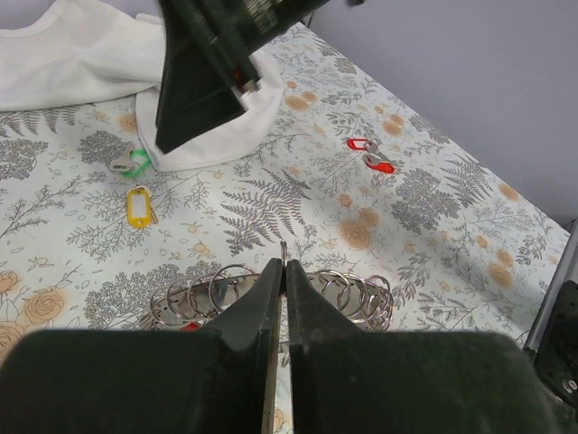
Query: If I'm looking through this camera, how far away is the spot at (547, 34) in cm?
Result: ~57.6 centimeters
Query: Find the depth of the spot at (269, 227). [cm]
Result: ~41.1 centimeters
Query: does the camera sit more than 84 centimeters from the spot at (157, 219)
Result: No
